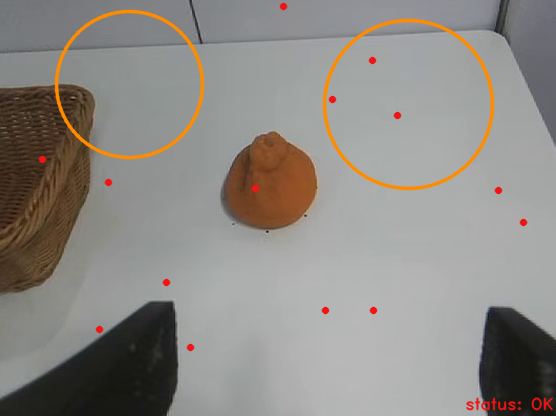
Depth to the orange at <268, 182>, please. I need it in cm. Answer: 45.5 cm or so.
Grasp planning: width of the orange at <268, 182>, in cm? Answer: I'd say 8.1 cm.
